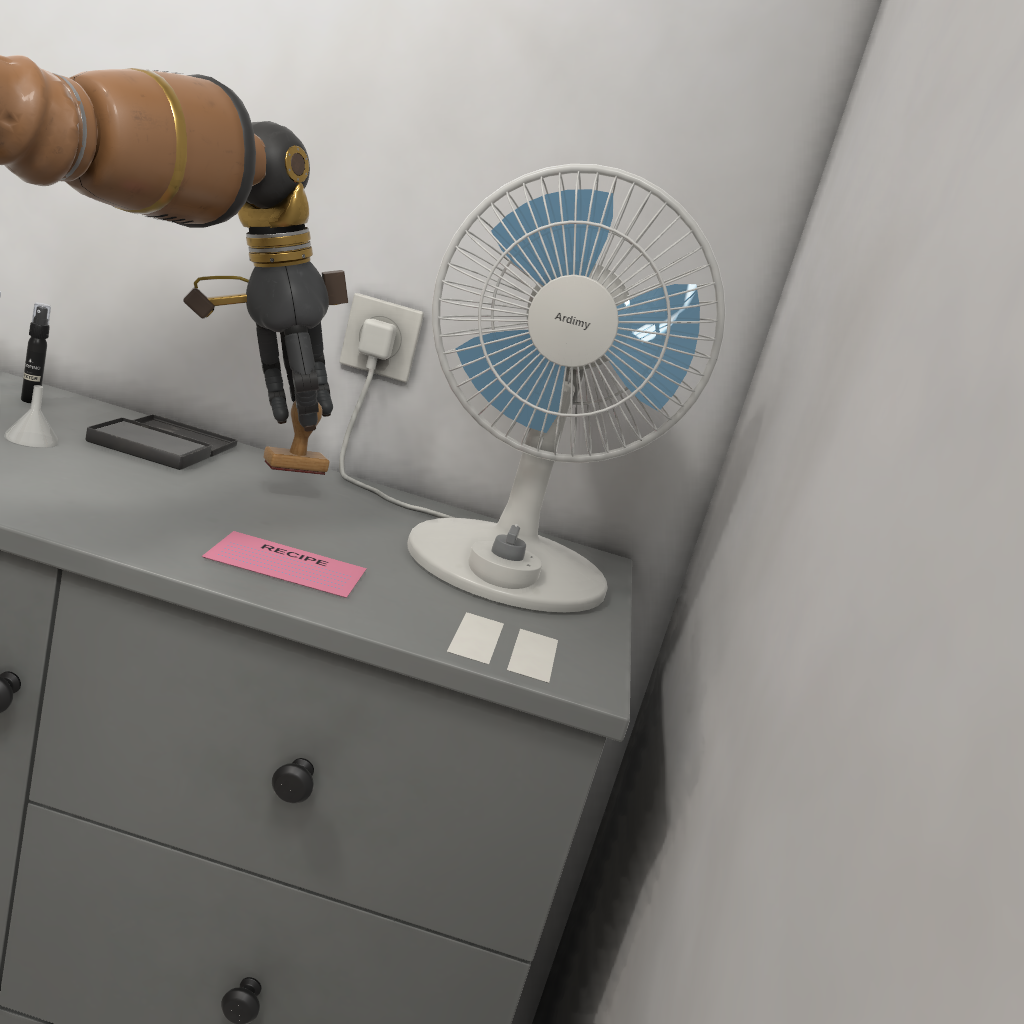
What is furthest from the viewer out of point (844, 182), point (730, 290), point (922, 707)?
point (730, 290)

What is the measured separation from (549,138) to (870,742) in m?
0.804

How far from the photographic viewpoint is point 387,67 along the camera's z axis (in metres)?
1.042

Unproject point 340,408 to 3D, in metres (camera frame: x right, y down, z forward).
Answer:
(-0.205, -0.123, 1.143)

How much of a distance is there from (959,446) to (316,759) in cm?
56.7

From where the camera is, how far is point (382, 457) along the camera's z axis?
1.152 m

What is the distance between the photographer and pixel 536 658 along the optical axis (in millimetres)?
797

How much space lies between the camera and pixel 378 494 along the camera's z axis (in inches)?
43.53

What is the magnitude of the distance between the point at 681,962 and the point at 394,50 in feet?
3.034

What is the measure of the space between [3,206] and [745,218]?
0.860 meters

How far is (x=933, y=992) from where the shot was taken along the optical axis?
1.026 ft

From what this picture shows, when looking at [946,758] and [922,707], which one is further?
[922,707]

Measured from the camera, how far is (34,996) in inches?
35.28

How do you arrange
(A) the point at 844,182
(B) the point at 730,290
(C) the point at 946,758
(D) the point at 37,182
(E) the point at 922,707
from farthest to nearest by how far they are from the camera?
1. (B) the point at 730,290
2. (A) the point at 844,182
3. (D) the point at 37,182
4. (E) the point at 922,707
5. (C) the point at 946,758

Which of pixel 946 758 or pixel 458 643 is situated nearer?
pixel 946 758

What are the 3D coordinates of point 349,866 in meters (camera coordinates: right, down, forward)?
(-0.139, 0.302, 0.817)

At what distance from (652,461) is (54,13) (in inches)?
33.07

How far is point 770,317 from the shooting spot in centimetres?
105.6

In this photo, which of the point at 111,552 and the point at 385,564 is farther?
the point at 385,564

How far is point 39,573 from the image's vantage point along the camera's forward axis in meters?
0.785

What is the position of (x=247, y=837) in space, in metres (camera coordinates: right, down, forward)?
(-0.227, 0.279, 0.823)

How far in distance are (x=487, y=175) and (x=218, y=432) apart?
1.459 ft

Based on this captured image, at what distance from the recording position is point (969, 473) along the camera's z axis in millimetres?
407
